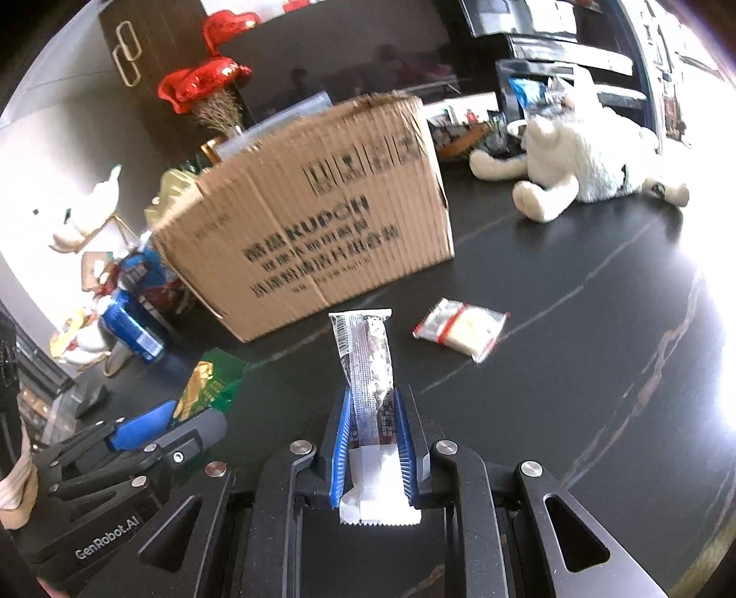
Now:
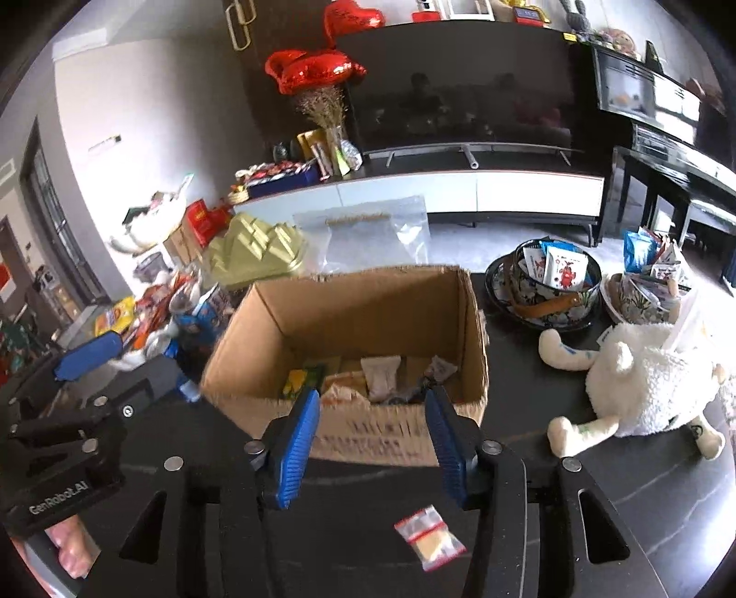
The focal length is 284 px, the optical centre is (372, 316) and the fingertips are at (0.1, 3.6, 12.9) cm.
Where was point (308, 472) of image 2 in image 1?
[289, 340]
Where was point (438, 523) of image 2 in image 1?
[460, 307]
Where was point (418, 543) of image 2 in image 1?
[451, 335]
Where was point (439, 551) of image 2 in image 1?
[482, 332]
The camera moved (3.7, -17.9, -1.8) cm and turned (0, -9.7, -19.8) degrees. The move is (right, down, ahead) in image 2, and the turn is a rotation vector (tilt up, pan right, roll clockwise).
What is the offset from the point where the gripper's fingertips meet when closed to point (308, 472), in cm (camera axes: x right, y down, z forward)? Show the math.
Same point in image 1: (289, 340)
Lens distortion: too large to triangulate
Depth by eye: about 28.8 cm
Right of the camera: about -7.4 cm
Down from the camera: about 18.0 cm
Offset = (right, down, depth) - fingertips = (-7.4, 18.0, 28.8) - (0.1, 3.6, 12.9) = (-7.5, 14.4, 15.9) cm
If I closed now, would that point be between the fingertips? no
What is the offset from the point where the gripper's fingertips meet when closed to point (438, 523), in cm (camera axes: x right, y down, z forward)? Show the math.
Same point in image 1: (460, 307)
Lens distortion: too large to triangulate
Depth by eye: about 21.8 cm
Right of the camera: about 6.4 cm
Down from the camera: about 20.2 cm
Offset = (right, down, depth) - fingertips = (6.4, 20.2, 21.8) - (0.1, 3.6, 12.9) = (6.3, 16.6, 8.9) cm
If I closed now, would that point be between the fingertips? no
